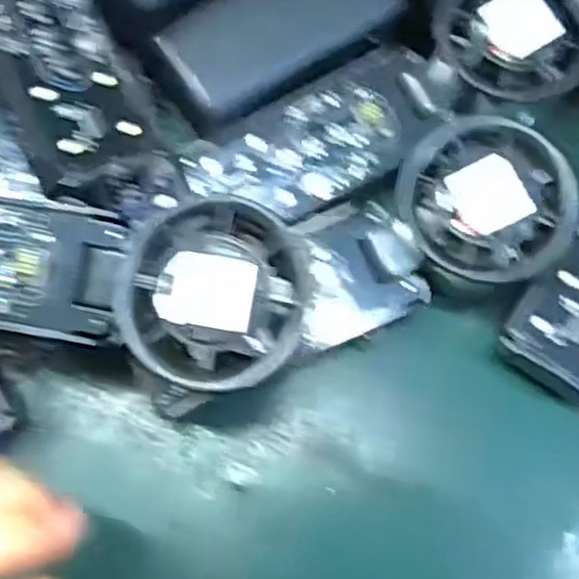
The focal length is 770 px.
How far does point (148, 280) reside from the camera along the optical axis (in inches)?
9.22

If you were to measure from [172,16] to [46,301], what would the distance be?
115 millimetres

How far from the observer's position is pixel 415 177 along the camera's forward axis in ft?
0.902

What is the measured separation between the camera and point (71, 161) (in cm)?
25.9

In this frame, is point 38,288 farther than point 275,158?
No

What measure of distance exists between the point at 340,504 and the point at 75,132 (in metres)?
0.216

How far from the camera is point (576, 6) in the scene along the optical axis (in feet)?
0.896

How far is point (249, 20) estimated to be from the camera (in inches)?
11.33

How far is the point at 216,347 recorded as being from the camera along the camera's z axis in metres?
0.235

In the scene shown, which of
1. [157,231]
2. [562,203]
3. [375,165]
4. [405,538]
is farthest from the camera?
[405,538]

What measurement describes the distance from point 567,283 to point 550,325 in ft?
0.056

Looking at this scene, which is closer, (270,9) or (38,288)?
(38,288)

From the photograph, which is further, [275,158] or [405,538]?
[405,538]

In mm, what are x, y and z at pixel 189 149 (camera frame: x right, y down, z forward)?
(-40, -57, 307)

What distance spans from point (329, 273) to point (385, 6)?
108mm

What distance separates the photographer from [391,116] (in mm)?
304

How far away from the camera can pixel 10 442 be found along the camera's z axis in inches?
12.15

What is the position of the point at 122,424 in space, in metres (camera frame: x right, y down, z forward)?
(-0.066, 0.053, 0.306)

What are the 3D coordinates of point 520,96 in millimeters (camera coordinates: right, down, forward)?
(86, -73, 288)

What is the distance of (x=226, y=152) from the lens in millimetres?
305

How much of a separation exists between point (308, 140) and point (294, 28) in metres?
0.044

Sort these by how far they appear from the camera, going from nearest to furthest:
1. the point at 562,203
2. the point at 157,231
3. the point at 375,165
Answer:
the point at 157,231
the point at 562,203
the point at 375,165

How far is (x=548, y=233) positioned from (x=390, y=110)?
0.080 m
